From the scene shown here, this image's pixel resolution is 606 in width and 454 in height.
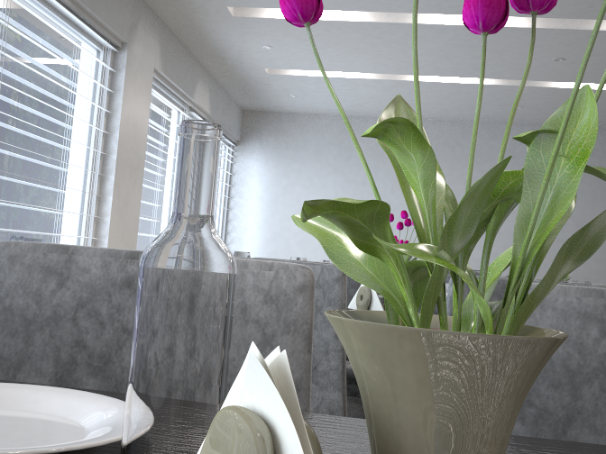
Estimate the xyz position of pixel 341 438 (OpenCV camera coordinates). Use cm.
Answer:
(3, 16, 61)

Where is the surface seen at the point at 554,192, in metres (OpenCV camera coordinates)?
(0.08, -0.01, 0.27)

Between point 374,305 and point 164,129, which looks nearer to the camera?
point 374,305

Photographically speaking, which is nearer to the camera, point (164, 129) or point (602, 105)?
point (164, 129)

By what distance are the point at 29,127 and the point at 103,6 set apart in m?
0.97

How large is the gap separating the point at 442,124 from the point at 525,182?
30.3ft

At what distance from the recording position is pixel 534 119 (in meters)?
8.81

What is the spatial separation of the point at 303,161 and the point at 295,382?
862 cm

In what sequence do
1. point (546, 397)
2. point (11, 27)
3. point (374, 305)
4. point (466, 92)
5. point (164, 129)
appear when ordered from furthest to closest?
point (466, 92)
point (164, 129)
point (11, 27)
point (374, 305)
point (546, 397)

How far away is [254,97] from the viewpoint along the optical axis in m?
8.73

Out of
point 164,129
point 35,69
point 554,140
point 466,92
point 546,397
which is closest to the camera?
point 554,140

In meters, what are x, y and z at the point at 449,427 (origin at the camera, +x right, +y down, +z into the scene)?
(0.05, 0.07, 0.27)

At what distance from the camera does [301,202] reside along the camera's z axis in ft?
30.9

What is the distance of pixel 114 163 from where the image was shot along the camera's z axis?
5241 mm

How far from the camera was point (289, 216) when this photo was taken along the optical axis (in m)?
9.42

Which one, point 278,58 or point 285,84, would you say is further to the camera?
point 285,84

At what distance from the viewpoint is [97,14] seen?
469 cm

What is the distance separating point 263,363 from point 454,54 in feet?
20.9

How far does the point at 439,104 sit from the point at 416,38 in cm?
829

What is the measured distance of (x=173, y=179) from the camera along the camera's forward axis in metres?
7.30

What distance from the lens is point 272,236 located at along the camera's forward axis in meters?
9.43

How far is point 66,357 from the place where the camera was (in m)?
0.87

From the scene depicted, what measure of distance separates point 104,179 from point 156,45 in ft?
4.14
